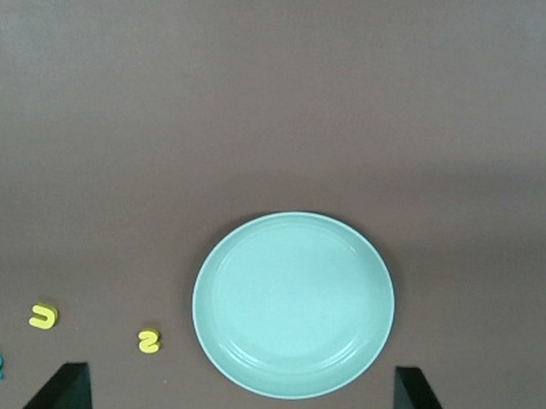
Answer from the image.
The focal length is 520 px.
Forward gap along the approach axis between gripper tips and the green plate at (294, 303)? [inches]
13.8in.
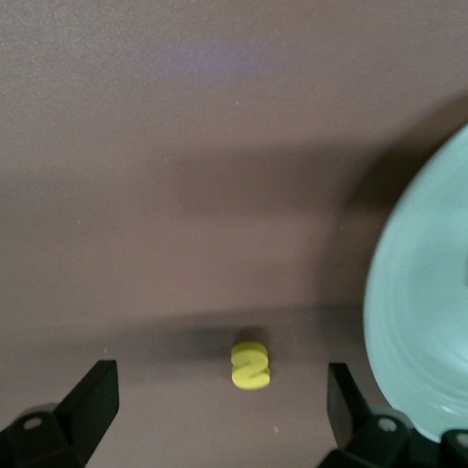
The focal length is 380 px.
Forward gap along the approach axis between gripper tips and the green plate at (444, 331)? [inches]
1.1in.
